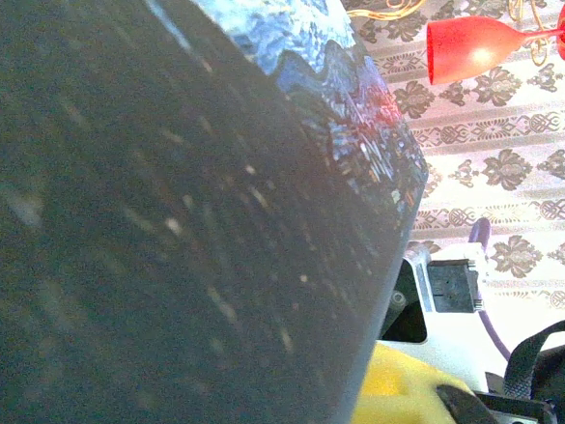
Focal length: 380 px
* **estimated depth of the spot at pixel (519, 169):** 625 millimetres.
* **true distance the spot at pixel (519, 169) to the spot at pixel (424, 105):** 189 millimetres.
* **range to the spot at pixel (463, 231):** 645 millimetres.
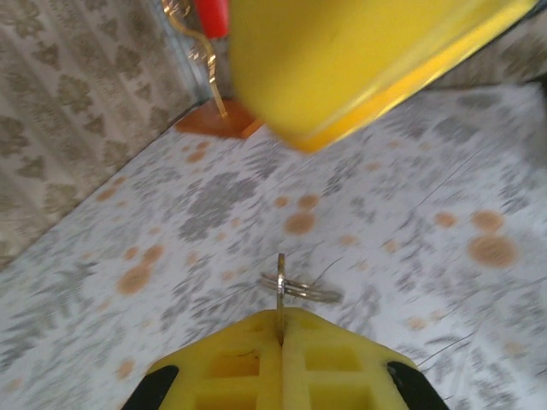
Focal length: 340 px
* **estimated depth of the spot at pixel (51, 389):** 330 millimetres.
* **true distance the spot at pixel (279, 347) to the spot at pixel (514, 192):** 391 millimetres.
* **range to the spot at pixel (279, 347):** 70 millimetres.
